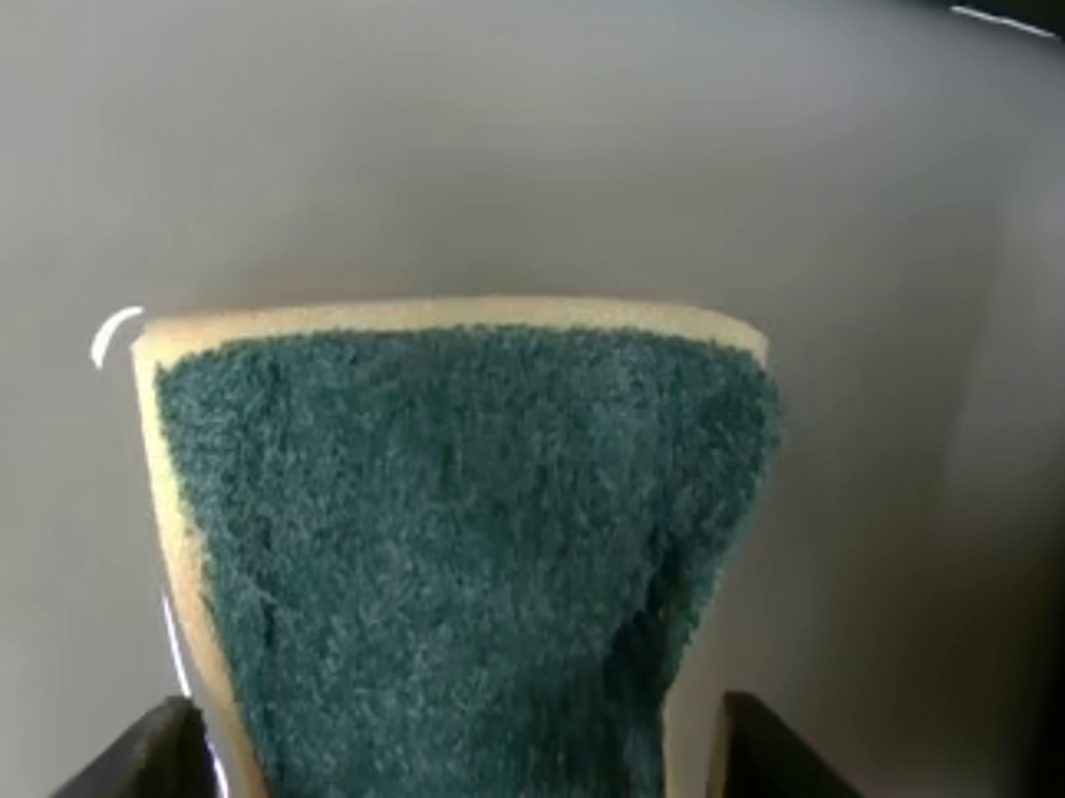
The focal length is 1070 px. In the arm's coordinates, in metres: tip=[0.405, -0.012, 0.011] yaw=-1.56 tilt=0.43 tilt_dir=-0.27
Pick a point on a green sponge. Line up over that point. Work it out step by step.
Green sponge: pixel (466, 486)
Going straight down, the gripper lands at: (452, 753)
Offset right in the picture ≈ 0.000 m
Offset up in the picture ≈ 0.025 m
Picture right, in the arm's axes = (cos(yaw), sin(yaw)) = (cos(-1.56), sin(-1.56)) = (0.011, -1.000)
Picture up, in the arm's axes = (-sin(yaw), cos(yaw)) = (1.000, 0.011)
Move = offset right · picture right + offset up · picture up = 0.000 · (0.011, -1.000) + 0.025 · (1.000, 0.011) = (0.025, 0.000) m
New position = tip + move = (0.405, -0.012) + (0.025, 0.000) = (0.430, -0.012) m
Length of the move = √(0.025² + 0.000²) = 0.025 m
Already lined up (within 0.02 m)? 0.025 ≥ 0.02, so no
